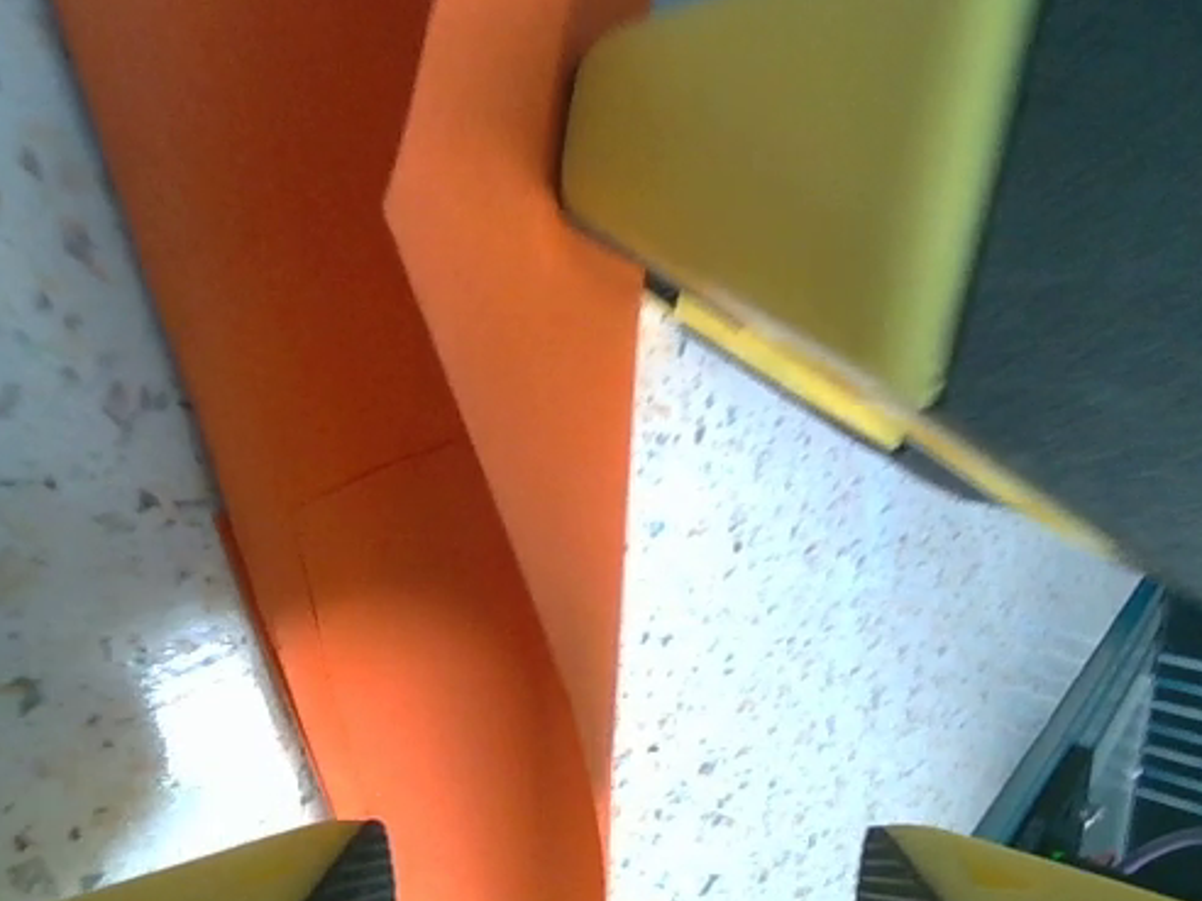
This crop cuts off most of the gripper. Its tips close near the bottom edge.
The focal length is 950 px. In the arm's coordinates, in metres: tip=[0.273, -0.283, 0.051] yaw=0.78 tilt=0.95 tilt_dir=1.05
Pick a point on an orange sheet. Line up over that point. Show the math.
Orange sheet: at (245, 64)
Where the gripper would land: (391, 762)
Offset right in the image ~ -0.012 m
Offset up in the image ~ 0.075 m
Image right, in the arm's axes = (cos(yaw), sin(yaw)) = (cos(0.78), sin(0.78)) = (0.711, 0.703)
Image up, in the arm's axes = (-sin(yaw), cos(yaw)) = (-0.703, 0.711)
Move = offset right * image right + offset up * image up = -0.012 * (0.711, 0.703) + 0.075 * (-0.703, 0.711) = (-0.061, 0.045) m
Goal = tip + move = (0.273, -0.283) + (-0.061, 0.045) = (0.212, -0.238) m
Distance to move = sqrt((-0.061)**2 + 0.045**2) = 0.076 m
Lined up already (within 0.02 m)? 0.076 >= 0.02, so no
